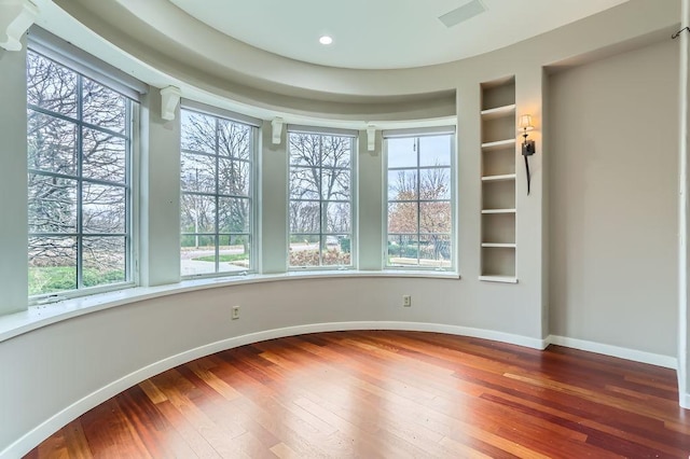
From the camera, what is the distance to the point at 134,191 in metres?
2.84

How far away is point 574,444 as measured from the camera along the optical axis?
183cm

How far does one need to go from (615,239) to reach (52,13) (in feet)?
14.5

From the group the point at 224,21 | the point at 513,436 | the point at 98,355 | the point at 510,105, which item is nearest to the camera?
the point at 513,436

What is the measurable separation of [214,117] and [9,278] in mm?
2160

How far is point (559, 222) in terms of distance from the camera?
333 centimetres

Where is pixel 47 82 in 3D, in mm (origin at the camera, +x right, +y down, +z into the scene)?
(-1901, -942, 2207)

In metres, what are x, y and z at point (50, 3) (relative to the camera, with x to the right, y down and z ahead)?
(-1.65, -1.27, 1.93)

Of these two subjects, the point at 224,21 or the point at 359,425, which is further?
the point at 224,21

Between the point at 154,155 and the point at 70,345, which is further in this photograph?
the point at 154,155

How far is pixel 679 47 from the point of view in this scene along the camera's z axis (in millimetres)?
2678

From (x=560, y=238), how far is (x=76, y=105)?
4158 mm

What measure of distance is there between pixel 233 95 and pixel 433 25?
1.93 metres

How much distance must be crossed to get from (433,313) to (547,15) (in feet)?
9.67

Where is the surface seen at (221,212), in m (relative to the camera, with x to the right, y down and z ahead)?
(-1.25, -0.17, 3.48)

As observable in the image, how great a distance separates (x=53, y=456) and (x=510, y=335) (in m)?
3.53

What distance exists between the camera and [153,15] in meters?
2.46

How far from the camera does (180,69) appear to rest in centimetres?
292

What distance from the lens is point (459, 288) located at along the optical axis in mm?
3688

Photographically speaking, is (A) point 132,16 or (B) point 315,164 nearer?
(A) point 132,16

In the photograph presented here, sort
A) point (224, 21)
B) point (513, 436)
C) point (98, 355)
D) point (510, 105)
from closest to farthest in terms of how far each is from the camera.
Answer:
point (513, 436) < point (98, 355) < point (224, 21) < point (510, 105)

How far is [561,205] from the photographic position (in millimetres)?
3314

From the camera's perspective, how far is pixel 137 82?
110 inches
